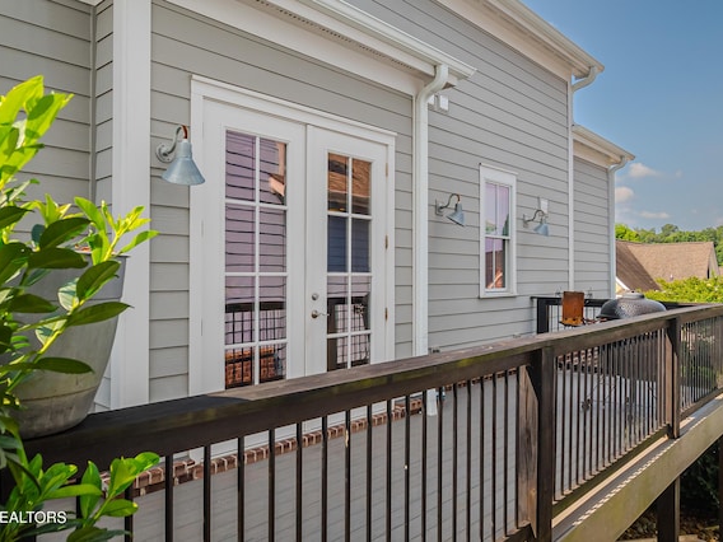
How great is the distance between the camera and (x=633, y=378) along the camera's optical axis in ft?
10.0

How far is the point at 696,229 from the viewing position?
184 ft

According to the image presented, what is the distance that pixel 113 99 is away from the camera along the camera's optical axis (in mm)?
2647

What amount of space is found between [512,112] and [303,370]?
449cm

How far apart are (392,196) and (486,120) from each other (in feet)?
8.08

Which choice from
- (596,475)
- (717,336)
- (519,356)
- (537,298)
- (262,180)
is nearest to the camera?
(519,356)

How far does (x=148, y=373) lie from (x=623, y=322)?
261cm

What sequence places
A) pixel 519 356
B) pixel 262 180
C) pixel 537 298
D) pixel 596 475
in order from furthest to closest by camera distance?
pixel 537 298 > pixel 262 180 > pixel 596 475 > pixel 519 356

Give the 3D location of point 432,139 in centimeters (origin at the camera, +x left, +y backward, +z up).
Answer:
(-70, -503, 131)

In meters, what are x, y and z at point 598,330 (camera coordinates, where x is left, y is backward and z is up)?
(-1.20, -2.56, -0.30)

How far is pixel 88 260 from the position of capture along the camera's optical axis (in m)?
0.90

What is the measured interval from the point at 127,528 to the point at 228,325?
2067mm

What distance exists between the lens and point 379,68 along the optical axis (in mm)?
3895

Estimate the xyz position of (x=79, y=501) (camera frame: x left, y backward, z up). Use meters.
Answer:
(0.49, -0.87, -0.40)

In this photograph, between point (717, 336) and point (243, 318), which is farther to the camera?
point (717, 336)

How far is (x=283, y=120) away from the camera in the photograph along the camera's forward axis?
3321 mm

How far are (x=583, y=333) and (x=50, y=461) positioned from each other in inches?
87.9

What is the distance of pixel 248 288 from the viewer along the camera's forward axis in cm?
316

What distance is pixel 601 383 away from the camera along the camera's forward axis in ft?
10.0

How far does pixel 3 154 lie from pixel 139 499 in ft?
8.02

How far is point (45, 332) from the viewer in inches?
32.4

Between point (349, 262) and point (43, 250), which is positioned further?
point (349, 262)

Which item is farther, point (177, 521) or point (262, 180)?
point (262, 180)
